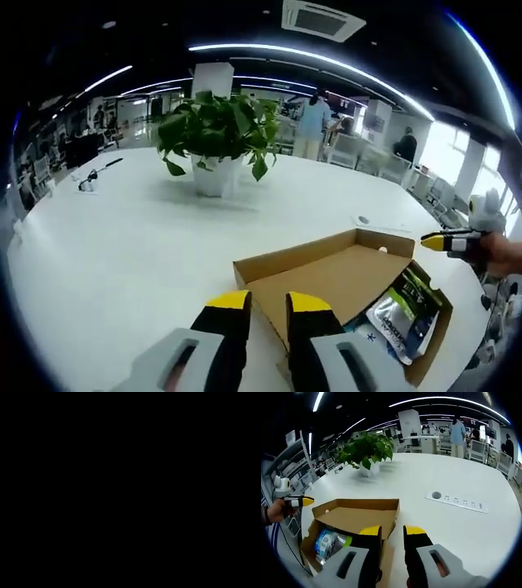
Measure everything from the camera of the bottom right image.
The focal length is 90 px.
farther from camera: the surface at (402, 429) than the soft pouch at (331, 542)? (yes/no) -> Yes
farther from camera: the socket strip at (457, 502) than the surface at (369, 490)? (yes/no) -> No
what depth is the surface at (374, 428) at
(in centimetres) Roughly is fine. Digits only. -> 478
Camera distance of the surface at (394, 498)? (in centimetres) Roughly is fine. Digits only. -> 36
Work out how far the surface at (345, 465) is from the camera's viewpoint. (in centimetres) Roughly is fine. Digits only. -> 117
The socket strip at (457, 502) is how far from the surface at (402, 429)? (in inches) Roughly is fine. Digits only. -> 221
